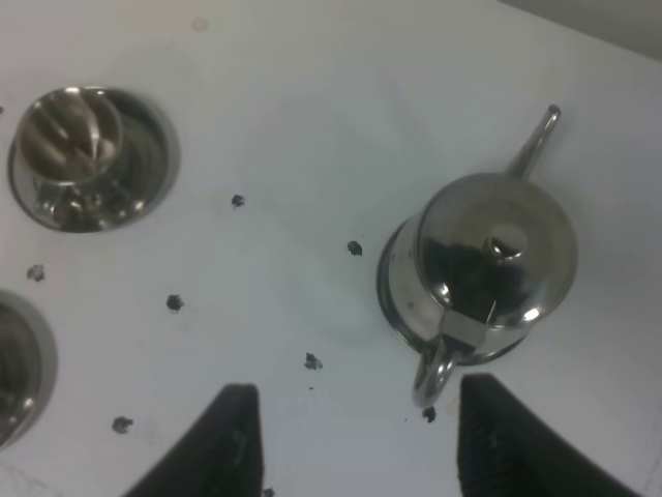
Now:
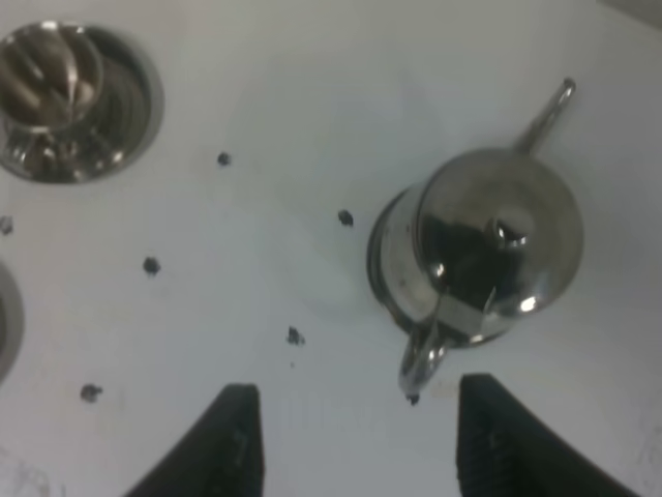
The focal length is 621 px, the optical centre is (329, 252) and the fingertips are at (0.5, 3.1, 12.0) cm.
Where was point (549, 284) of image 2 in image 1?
[548, 295]
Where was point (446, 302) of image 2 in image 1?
[450, 317]
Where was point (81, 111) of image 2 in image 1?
[103, 165]
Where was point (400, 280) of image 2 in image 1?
[408, 302]
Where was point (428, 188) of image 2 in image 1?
[426, 214]
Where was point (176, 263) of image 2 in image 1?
[197, 299]
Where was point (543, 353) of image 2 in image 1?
[553, 366]
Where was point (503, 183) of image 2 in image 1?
[496, 205]
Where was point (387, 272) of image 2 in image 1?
[396, 296]
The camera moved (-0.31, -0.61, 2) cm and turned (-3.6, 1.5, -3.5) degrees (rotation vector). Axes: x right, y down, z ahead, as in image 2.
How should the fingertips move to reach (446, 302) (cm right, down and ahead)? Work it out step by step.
In image 1: (450, 317)
Lens distortion: small
With the camera's turn undone = (450, 317) rotated by (3.6, -1.5, 3.5) degrees = (430, 284)
Disparity in y = 284 - 302 = -18 px
Pixels from centre = 284 - 252 = 32 px
Depth = (focal length * move down - pixels from centre * move ahead) / disparity = (621 * (-0.61) - 32 * 2) / (-18) = (-378.81 - 64) / (-18) = -442.81 / (-18) = 24.6 cm
Right of the camera = (x - centre x) * depth / focal length = (446 - 329) * 24.6 / 621 = 4.6 cm
Down from the camera = (y - centre y) * depth / focal length = (302 - 252) * 24.6 / 621 = 2.0 cm
Offset = (right, down, depth) - fingertips = (4.6, 2.0, 24.6) - (0.5, 3.1, 12.0) = (4.1, -1.1, 12.6) cm
Is that point where the fingertips would close? no
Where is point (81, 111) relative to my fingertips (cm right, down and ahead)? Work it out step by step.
In image 1: (103, 165)
Lens distortion: small
With the camera's turn undone = (103, 165) rotated by (3.6, -1.5, 3.5) degrees = (89, 109)
Disparity in x = 89 - 81 = 8 px, too small to triangulate
Estimated depth ≈ 32.7 cm
Right of the camera ≈ -12.9 cm
Down from the camera ≈ -7.3 cm
Offset = (right, down, depth) - fingertips = (-12.9, -7.3, 32.7) - (0.5, 3.1, 12.0) = (-13.4, -10.4, 20.7) cm
Is that point where the fingertips would close? no
